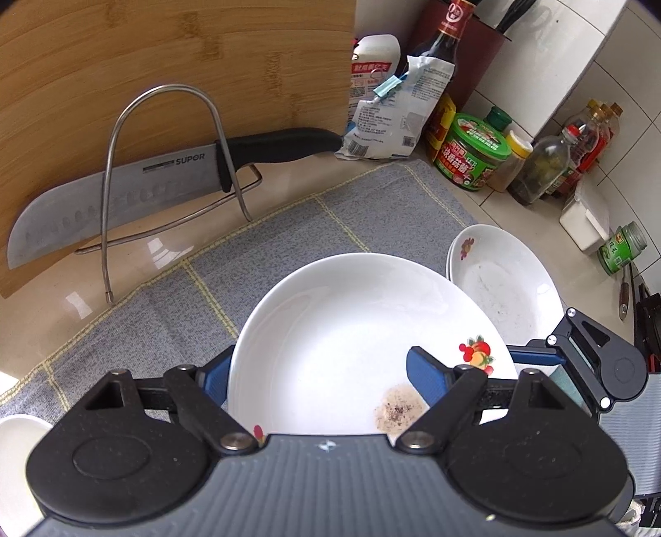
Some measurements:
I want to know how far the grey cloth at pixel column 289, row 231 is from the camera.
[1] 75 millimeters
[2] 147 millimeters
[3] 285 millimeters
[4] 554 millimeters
[3]
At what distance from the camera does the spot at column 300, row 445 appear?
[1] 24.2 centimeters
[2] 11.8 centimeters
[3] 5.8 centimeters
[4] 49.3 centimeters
[3]
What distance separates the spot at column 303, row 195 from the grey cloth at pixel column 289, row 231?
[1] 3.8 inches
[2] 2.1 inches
[2]
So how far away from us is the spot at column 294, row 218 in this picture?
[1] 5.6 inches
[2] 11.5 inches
[2]
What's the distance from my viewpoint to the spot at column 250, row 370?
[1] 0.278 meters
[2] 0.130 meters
[2]
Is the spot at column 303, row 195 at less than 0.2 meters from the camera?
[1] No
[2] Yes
[1]
